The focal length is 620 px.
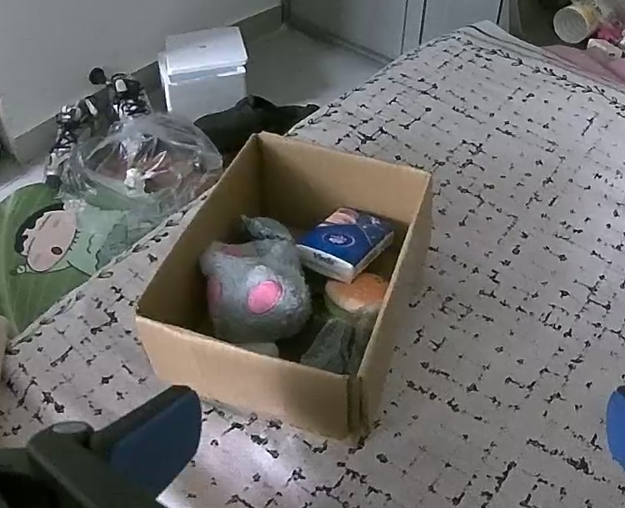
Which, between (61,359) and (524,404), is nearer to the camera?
(524,404)

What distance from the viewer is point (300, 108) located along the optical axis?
4.465 ft

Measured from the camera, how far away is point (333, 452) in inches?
16.04

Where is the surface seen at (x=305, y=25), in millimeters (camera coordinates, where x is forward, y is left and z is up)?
(1756, 34, 673)

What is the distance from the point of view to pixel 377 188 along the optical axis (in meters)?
0.485

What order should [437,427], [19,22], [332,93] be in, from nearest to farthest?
[437,427] < [19,22] < [332,93]

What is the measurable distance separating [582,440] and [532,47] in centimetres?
56.8

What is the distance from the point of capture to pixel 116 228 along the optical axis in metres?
1.179

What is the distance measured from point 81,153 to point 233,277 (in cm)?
88.5

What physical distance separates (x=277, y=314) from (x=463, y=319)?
159mm

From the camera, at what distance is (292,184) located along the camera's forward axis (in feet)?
1.691

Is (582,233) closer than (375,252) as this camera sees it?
No

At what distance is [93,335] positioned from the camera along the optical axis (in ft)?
1.530

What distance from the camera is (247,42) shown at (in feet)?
5.644

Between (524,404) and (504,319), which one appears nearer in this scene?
(524,404)

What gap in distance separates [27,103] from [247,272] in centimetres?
114.1

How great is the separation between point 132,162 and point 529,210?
2.888 ft

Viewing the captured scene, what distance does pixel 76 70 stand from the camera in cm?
135.8

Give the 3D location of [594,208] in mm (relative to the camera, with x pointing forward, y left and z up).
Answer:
(557, -272, 44)

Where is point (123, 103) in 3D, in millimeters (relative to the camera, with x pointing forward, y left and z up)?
(1327, 432, 333)

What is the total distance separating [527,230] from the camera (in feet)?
1.780

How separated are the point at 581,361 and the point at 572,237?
0.145 meters

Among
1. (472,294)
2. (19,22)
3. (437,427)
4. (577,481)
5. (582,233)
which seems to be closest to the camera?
(577,481)
